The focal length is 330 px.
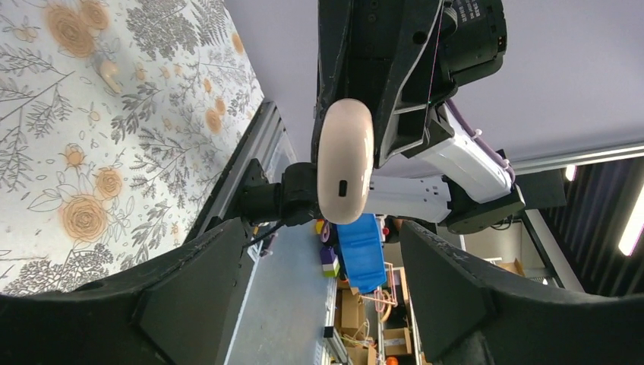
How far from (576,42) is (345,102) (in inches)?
28.99

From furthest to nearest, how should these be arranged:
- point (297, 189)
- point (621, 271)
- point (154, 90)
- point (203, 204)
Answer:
point (621, 271)
point (297, 189)
point (203, 204)
point (154, 90)

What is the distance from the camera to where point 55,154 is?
0.267 m

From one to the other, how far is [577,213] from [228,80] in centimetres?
450.6

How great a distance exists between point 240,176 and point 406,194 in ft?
0.885

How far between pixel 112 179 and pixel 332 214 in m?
0.273

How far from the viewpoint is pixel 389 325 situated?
4.064 metres

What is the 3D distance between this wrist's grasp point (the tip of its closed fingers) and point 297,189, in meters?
0.333

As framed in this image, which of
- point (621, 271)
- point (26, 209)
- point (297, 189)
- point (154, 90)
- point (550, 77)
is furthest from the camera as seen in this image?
point (621, 271)

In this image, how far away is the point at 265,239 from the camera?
1.987ft

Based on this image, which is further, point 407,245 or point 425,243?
point 407,245

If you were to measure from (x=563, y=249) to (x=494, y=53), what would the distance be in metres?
4.908

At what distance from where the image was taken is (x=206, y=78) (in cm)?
50.8

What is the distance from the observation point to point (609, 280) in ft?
11.155

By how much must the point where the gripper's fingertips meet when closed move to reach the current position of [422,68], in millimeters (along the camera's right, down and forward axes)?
(63, -91, 51)

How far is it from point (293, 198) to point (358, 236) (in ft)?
1.576

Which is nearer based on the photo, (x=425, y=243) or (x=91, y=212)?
(x=425, y=243)

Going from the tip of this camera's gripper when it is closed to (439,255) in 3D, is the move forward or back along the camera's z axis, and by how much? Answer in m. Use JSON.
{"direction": "back", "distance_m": 0.050}

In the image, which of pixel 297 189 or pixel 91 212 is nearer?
pixel 91 212

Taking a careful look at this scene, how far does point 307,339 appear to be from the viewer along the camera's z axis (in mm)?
718

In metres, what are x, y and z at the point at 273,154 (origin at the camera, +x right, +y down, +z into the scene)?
(-0.108, -0.068, 0.709)

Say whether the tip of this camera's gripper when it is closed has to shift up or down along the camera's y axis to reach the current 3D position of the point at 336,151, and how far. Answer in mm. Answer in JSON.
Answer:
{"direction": "up", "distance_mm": 32}

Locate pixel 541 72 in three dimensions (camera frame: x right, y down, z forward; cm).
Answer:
(45.4, -23.6, 67.2)

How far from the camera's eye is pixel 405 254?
136mm

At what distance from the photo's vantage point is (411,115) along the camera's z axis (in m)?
0.212

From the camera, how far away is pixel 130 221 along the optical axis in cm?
32.8

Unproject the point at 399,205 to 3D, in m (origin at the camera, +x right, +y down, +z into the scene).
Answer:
(0.116, 0.030, 0.496)
